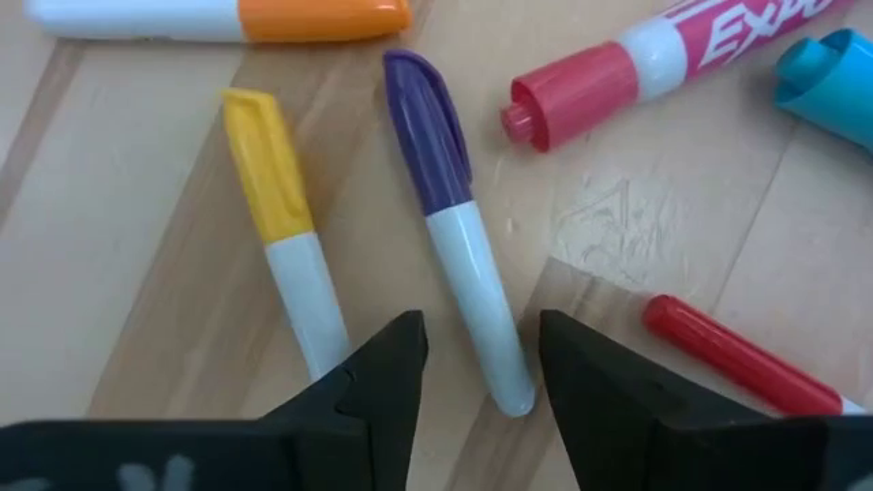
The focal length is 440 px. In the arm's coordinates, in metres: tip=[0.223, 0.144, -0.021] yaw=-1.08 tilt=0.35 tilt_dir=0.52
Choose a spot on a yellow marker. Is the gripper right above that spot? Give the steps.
Yellow marker: pixel (262, 149)
Where the gripper would land: (480, 323)
Gap right in the picture ≈ -0.047 m
Gap up in the picture ≈ 0.040 m
Picture right, in the arm's axes = (cos(yaw), sin(yaw)) = (cos(-1.08), sin(-1.08)) = (0.471, -0.882)
Picture up, in the arm's axes = (-sin(yaw), cos(yaw)) = (0.882, 0.471)
Move = gap right × picture right + gap up × picture up = -0.047 × (0.471, -0.882) + 0.040 × (0.882, 0.471) = (0.013, 0.060) m
Target = tip + move = (0.223, 0.144) + (0.013, 0.060) = (0.236, 0.204) m
Distance to move = √(0.013² + 0.060²) = 0.061 m
Lined up (within 0.02 m)? 0.061 ≥ 0.02, so no
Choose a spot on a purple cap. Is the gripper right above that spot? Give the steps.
Purple cap: pixel (419, 102)
Where the gripper would land: (480, 323)
Gap right in the picture ≈ -0.015 m
Gap up in the picture ≈ 0.049 m
Picture right, in the arm's axes = (cos(yaw), sin(yaw)) = (cos(-1.08), sin(-1.08)) = (0.471, -0.882)
Picture up, in the arm's axes = (-sin(yaw), cos(yaw)) = (0.882, 0.471)
Move = gap right × picture right + gap up × picture up = -0.015 × (0.471, -0.882) + 0.049 × (0.882, 0.471) = (0.036, 0.036) m
Target = tip + move = (0.223, 0.144) + (0.036, 0.036) = (0.259, 0.180) m
Distance to move = √(0.036² + 0.036²) = 0.051 m
Lined up (within 0.02 m)? 0.051 ≥ 0.02, so no
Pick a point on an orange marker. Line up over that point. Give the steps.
Orange marker: pixel (223, 21)
Where the gripper would land: (480, 323)
Gap right in the picture ≈ -0.058 m
Gap up in the picture ≈ 0.068 m
Picture right, in the arm's axes = (cos(yaw), sin(yaw)) = (cos(-1.08), sin(-1.08)) = (0.471, -0.882)
Picture up, in the arm's axes = (-sin(yaw), cos(yaw)) = (0.882, 0.471)
Move = gap right × picture right + gap up × picture up = -0.058 × (0.471, -0.882) + 0.068 × (0.882, 0.471) = (0.033, 0.083) m
Target = tip + move = (0.223, 0.144) + (0.033, 0.083) = (0.256, 0.227) m
Distance to move = √(0.033² + 0.083²) = 0.089 m
Already lined up (within 0.02 m)? 0.089 ≥ 0.02, so no
